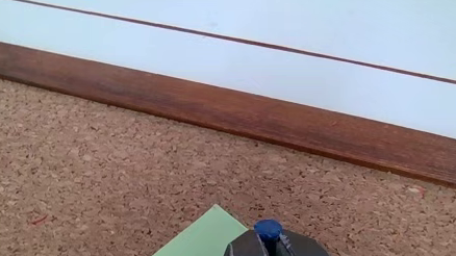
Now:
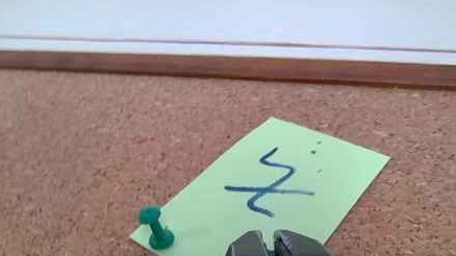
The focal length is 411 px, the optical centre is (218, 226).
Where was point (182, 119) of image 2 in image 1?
[99, 187]
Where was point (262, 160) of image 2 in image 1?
out of view
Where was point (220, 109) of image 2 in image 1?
[150, 176]
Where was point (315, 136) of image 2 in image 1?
hidden
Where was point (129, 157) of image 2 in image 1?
[18, 248]
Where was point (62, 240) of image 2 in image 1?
out of view
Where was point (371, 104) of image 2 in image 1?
[350, 199]
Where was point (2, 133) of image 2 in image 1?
out of view
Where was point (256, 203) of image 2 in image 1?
out of view
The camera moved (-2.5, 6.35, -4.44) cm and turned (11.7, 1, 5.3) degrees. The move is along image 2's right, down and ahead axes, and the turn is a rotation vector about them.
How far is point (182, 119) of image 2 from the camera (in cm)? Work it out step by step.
Match in image 1: (99, 187)
Lens distortion: small
Without the rotation = (99, 187) rotated by (-11.7, -1, -5.3) degrees = (91, 283)
Disparity in y = 283 - 119 = 164 px
Pixels from centre = 283 - 226 = 57 px
Depth = (focal length * move down - pixels from centre * move ahead) / disparity = (411 * 6.35 - 57 * (-4.44)) / 164 = (2609.85 - (-253.08)) / 164 = 2862.93 / 164 = 17.5 cm
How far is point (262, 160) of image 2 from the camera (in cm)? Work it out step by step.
Match in image 1: out of view, so can't triangulate
Depth by eye ~ 15.0 cm
